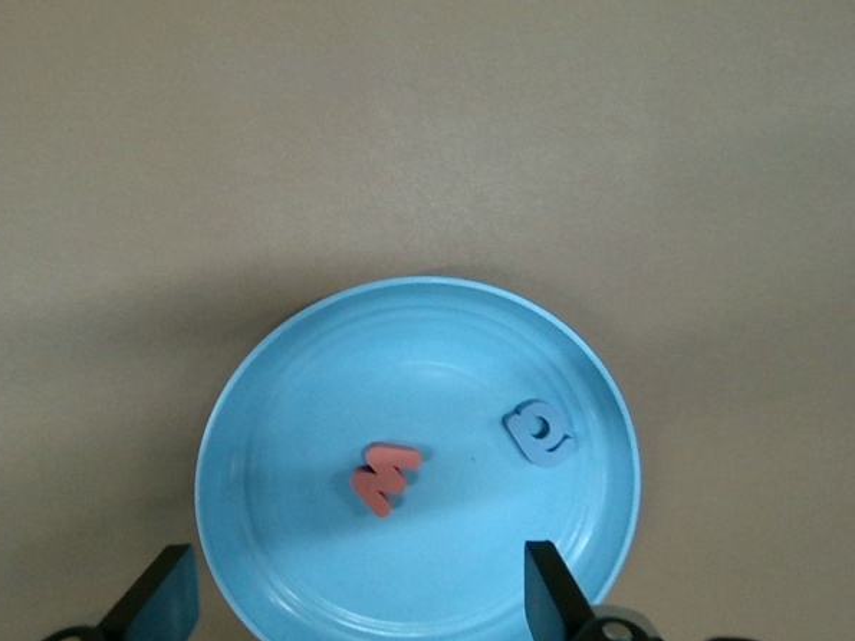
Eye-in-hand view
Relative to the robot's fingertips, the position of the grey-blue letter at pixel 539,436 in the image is higher.
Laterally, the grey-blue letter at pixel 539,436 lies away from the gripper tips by 8 cm right.
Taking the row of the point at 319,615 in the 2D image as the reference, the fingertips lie above it.
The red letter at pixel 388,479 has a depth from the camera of 26 cm.
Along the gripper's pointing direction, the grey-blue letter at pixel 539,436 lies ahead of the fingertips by 10 cm.
